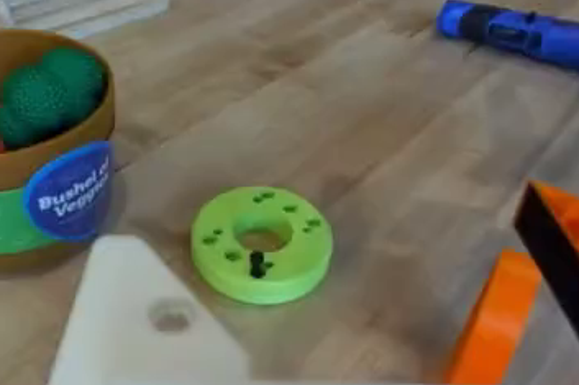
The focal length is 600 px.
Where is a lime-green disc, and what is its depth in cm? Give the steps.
Pixel: (261, 233)
Edge pixels: (192, 245), (332, 245)
Size in the image = 332 - 192 = 140 px
Actual size ≈ 8.8 cm
Distance from the camera = focal length * actual size / size in the image = 600 * 8.8 / 140 = 37.7 cm
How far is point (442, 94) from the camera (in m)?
0.56
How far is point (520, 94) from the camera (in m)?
0.57
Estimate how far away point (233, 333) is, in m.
0.34
